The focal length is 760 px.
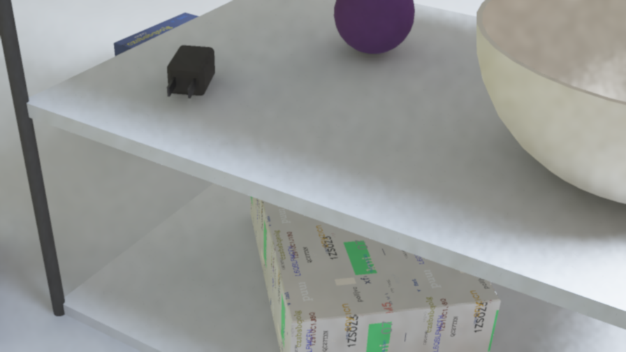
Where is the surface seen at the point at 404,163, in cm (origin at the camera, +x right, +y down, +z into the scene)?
(5.0, -0.7, 41.8)

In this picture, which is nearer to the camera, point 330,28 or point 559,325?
point 559,325

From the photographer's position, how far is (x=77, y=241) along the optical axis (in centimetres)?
62.7

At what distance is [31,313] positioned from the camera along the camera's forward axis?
55.2 cm

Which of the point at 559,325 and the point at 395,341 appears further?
the point at 559,325

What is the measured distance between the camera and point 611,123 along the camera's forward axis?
1.059 ft

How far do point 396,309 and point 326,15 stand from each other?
0.26 meters

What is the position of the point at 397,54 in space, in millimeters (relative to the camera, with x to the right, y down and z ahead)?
(61, -87, 547)

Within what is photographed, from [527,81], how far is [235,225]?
0.34 metres

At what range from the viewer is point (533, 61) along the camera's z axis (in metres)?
0.46

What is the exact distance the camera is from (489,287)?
1.587ft

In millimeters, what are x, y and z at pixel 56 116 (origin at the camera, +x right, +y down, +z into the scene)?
(-153, -35, 454)

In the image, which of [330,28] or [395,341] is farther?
[330,28]

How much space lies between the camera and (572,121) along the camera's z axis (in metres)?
0.33

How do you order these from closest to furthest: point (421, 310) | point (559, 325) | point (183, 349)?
1. point (421, 310)
2. point (183, 349)
3. point (559, 325)

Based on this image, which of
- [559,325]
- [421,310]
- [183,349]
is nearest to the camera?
[421,310]

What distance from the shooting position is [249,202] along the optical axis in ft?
2.19

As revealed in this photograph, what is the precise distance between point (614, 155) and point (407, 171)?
11.2 cm

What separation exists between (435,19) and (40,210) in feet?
1.09

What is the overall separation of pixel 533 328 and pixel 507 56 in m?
0.26

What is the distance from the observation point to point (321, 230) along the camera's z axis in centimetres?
53.0

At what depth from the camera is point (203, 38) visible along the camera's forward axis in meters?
0.56

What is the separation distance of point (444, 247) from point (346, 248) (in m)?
0.16
